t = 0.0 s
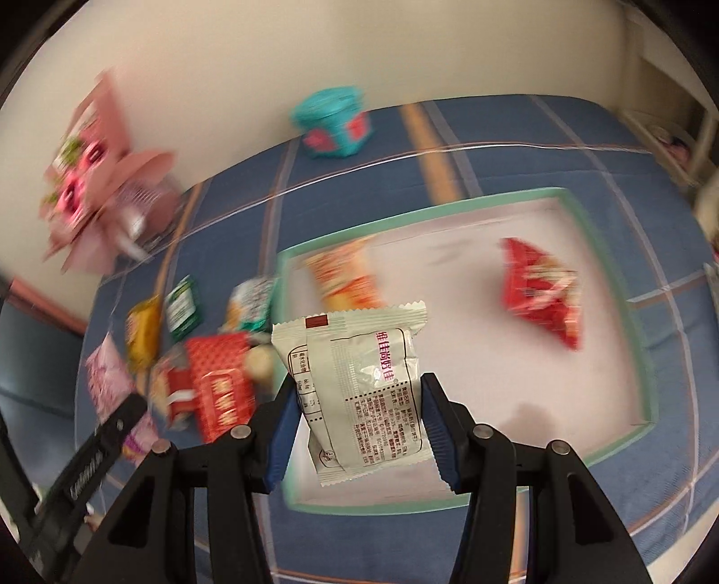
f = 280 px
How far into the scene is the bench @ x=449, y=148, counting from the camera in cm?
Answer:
28.3
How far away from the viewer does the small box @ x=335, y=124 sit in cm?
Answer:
28.6
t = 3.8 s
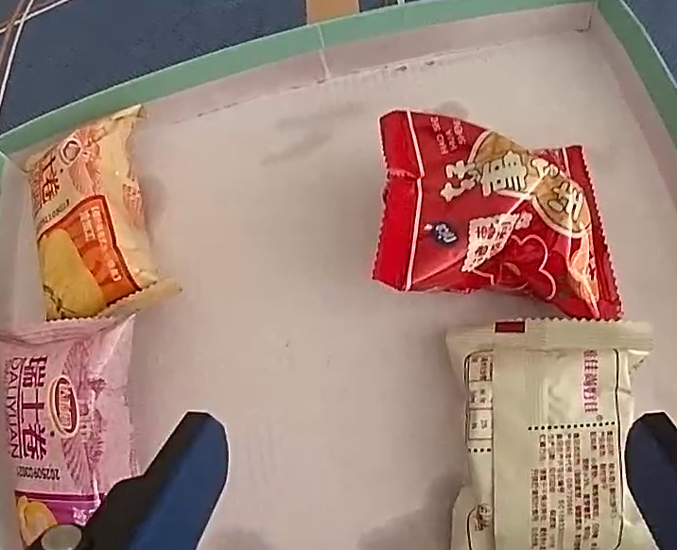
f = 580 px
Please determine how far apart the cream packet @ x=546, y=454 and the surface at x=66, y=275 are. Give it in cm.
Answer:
16.9
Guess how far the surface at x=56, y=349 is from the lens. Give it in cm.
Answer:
17.7
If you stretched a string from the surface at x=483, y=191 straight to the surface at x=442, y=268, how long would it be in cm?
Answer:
2.6
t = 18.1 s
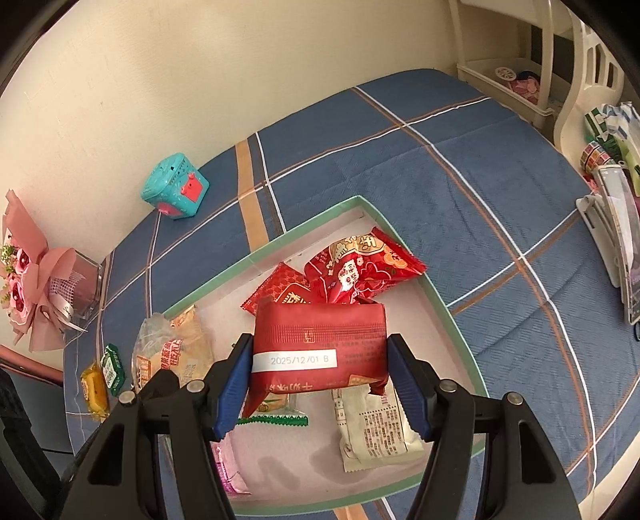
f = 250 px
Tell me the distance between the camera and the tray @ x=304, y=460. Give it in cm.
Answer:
16.4
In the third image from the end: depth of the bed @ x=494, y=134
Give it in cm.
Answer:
27.6
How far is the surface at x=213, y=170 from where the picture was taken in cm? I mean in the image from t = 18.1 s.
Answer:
37.7
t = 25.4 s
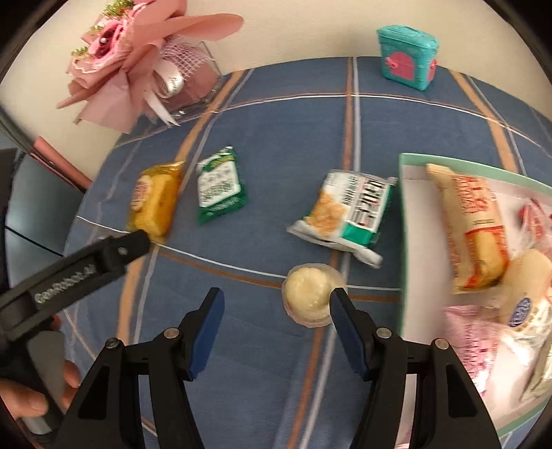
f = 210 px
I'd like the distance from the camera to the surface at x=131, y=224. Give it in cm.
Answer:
19.5
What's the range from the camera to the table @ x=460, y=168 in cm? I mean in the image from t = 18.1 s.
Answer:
21.8
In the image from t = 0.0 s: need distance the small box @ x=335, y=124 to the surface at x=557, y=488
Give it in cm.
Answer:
37.4
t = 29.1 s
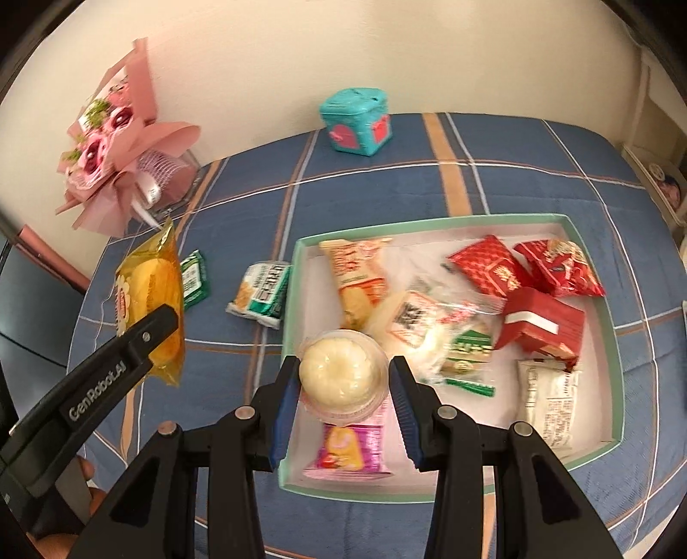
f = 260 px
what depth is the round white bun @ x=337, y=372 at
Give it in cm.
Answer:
10.5
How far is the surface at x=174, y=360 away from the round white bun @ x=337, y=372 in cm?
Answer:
11.0
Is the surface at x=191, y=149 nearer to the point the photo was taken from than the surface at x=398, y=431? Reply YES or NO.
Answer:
NO.
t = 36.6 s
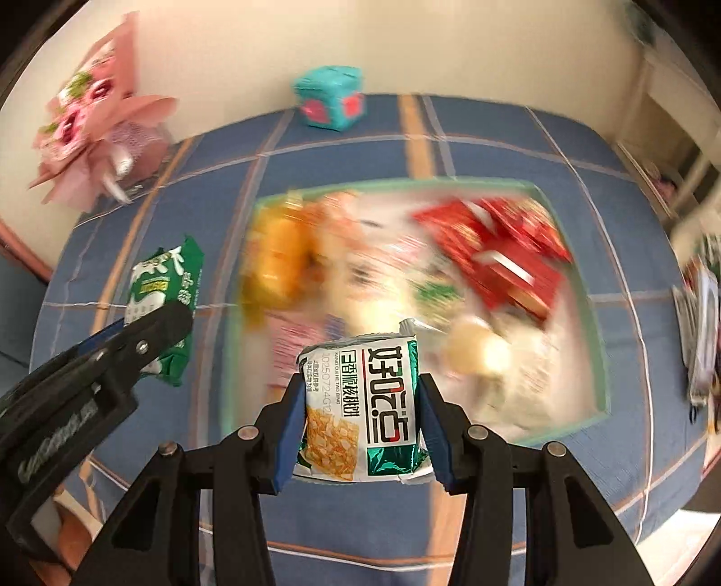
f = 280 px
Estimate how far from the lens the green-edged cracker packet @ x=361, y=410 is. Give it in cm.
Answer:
10.0
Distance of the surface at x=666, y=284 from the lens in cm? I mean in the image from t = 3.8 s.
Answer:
18.1
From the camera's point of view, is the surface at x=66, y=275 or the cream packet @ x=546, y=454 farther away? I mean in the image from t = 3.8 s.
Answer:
surface at x=66, y=275
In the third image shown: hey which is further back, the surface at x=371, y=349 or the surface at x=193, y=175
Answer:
surface at x=193, y=175
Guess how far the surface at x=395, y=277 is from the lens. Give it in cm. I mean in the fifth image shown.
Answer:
24.4
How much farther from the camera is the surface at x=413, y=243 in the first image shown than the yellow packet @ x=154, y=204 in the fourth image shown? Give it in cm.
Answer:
5.5
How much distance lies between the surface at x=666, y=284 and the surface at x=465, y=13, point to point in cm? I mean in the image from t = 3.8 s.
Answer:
13.3
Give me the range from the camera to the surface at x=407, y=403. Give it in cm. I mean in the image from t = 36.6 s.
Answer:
10.0
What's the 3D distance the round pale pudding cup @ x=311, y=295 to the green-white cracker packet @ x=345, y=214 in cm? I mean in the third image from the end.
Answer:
6.1
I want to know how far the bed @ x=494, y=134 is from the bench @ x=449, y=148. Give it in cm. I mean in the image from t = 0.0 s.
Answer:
7.5
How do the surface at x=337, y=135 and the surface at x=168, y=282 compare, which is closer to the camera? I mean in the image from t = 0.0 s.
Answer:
surface at x=337, y=135
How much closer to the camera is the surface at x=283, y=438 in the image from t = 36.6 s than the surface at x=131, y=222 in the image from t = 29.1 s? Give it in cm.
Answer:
42.7
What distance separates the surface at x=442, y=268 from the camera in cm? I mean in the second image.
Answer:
15.5
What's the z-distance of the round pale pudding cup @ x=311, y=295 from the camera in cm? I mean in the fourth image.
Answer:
10.7
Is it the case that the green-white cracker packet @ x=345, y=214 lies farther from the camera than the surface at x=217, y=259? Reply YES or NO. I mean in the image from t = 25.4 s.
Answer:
NO.
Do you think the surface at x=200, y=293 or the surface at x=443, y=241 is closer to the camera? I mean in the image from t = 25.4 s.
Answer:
surface at x=443, y=241
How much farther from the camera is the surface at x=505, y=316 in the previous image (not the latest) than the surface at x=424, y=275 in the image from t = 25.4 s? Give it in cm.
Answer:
5.2
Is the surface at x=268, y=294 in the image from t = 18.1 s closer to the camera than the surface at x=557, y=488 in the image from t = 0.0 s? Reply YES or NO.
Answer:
NO.
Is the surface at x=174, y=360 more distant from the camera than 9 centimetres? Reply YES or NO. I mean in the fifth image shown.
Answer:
YES.
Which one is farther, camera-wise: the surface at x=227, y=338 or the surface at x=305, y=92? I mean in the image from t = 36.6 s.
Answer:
surface at x=305, y=92
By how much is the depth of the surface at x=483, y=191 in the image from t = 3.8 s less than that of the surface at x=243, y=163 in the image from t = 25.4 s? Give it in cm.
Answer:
5.8
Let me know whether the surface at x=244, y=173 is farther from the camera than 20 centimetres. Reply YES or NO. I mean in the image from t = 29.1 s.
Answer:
YES.
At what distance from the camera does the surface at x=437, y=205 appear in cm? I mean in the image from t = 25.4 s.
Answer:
13.6
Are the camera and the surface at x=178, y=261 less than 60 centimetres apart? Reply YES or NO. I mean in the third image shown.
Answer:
YES.
